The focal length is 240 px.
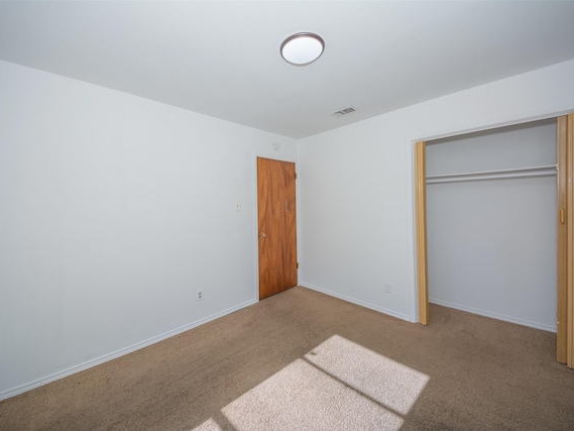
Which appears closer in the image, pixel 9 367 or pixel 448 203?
pixel 9 367

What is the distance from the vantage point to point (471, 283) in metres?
3.10

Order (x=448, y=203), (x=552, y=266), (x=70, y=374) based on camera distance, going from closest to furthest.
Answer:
1. (x=70, y=374)
2. (x=552, y=266)
3. (x=448, y=203)

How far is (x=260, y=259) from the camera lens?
349cm

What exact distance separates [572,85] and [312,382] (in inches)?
121

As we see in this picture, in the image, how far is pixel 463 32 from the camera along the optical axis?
5.35 feet

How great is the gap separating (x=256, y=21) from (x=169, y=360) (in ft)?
8.88

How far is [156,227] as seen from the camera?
245 cm

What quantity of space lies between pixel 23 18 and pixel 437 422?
11.3ft

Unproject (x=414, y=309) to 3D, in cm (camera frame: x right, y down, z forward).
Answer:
(143, 107, 282)

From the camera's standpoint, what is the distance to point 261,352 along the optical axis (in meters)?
2.26

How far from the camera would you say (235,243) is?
3189 millimetres

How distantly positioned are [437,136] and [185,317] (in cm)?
337

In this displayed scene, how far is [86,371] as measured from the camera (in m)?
1.98

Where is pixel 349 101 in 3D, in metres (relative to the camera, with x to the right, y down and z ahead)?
(0.65, -1.21, 2.62)

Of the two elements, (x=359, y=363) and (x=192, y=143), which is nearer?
(x=359, y=363)

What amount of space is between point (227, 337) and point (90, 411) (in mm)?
1170

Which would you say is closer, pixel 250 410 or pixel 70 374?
pixel 250 410

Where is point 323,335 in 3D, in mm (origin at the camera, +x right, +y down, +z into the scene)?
(370, 1264, 2569)

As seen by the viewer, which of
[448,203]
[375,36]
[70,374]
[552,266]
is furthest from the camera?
[448,203]

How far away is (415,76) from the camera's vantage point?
84.6 inches

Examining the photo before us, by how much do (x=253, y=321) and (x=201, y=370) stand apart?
0.92 m

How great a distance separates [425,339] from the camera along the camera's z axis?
248 centimetres
